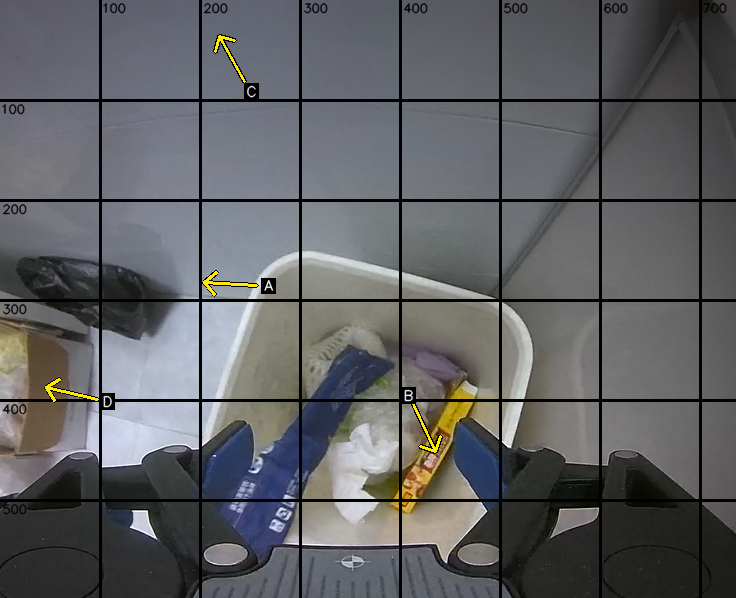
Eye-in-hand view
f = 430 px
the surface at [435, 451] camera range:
371 millimeters
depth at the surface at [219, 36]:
168 millimeters
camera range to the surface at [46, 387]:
612 millimeters
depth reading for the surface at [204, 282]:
639 millimeters
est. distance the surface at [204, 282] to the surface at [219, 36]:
516 millimeters
